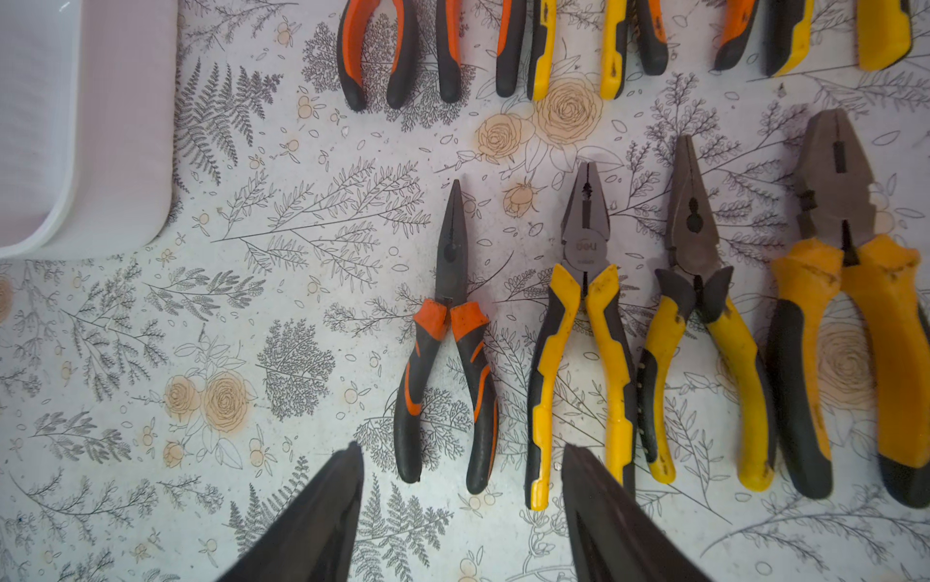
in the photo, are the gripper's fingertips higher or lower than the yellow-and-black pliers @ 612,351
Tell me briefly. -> The gripper's fingertips are lower in the photo.
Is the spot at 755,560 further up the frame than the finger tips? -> No.
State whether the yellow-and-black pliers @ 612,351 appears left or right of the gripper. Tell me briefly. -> Right, that's it.
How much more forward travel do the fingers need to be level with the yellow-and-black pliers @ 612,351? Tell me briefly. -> Looks like 72 millimeters.
